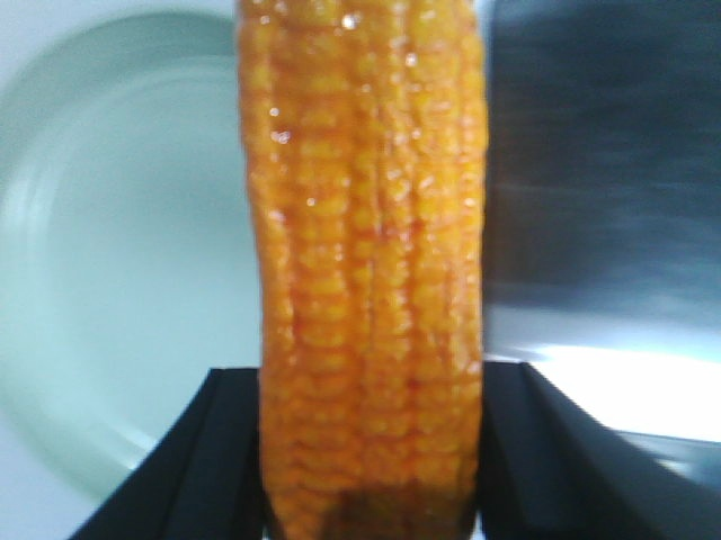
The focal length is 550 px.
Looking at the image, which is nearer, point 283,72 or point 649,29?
point 283,72

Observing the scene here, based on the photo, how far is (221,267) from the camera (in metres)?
0.222

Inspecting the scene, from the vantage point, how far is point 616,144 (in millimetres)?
161

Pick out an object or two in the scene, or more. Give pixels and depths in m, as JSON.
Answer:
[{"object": "plate", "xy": [114, 259], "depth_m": 0.229}, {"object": "corn", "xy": [366, 282], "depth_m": 0.084}]

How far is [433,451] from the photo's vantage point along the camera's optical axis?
0.088m

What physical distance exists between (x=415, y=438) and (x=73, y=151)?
7.75 inches

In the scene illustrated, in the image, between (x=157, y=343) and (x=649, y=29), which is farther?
(x=157, y=343)

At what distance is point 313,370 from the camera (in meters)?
0.085

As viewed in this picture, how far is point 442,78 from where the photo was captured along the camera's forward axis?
8.2cm

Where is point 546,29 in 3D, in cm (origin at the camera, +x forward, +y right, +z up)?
(16.2, 5.5, 6.6)

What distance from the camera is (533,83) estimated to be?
0.164 metres

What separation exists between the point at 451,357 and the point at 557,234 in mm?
95

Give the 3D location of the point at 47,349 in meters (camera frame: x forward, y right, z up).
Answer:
(0.234, -0.129, -0.039)

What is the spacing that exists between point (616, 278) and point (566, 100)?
54mm

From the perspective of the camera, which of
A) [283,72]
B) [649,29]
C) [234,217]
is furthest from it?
[234,217]

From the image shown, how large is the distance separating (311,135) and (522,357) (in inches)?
4.64

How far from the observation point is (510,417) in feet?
0.306

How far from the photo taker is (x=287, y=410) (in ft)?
0.283
